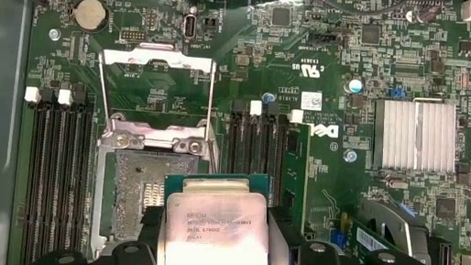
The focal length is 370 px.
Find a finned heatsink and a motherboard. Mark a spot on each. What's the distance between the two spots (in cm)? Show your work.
Finned heatsink: at (414, 132), depth ≈ 21.8 cm
Motherboard: at (359, 111), depth ≈ 23.0 cm
Offset across the image ≈ 3.1 cm
Depth offset = 23.0 - 21.8 = 1.2 cm
Straight-line distance = √(offset across the image² + depth offset²) = √(3.1² + 1.2²) = 3.3 cm
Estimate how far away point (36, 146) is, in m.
0.230
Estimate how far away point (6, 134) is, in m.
0.223
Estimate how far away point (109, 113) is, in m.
0.233
